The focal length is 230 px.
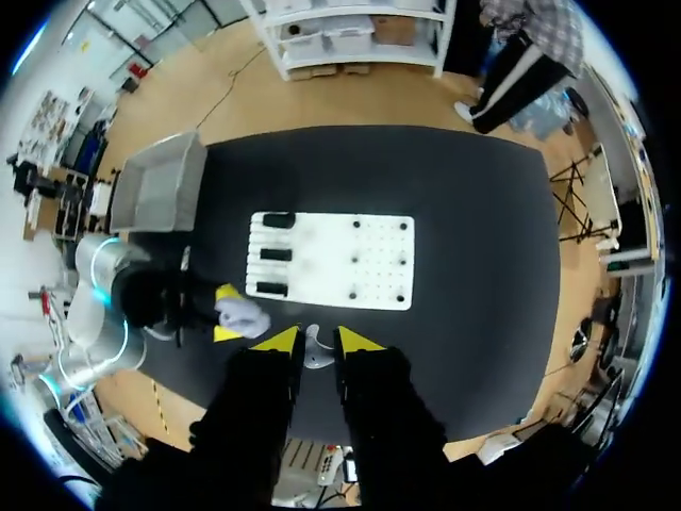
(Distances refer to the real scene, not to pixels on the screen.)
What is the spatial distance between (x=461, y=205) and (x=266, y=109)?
1530mm

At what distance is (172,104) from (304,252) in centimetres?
255.9

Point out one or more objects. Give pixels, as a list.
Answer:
- small white earbud (312, 347)

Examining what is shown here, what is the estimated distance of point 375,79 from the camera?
123.7 centimetres

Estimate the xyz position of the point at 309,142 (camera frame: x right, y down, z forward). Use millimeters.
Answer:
(-36, -217, 422)

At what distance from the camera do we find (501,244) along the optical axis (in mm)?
333

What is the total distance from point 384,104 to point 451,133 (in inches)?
42.86

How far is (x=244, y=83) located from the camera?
57.02 inches

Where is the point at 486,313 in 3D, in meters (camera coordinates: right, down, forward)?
(0.295, 0.120, 0.326)

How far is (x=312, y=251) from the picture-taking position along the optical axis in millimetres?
389

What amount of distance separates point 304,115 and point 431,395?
1548 mm

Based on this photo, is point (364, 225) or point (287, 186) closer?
point (364, 225)

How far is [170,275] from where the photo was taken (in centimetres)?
22.4

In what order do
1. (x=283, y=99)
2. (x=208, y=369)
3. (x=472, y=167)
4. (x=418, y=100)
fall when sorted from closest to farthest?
(x=472, y=167) → (x=208, y=369) → (x=418, y=100) → (x=283, y=99)

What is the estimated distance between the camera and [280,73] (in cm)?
138.8

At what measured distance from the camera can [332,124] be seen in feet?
4.110

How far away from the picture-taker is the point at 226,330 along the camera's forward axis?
0.214 metres

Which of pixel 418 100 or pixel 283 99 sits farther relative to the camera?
pixel 283 99
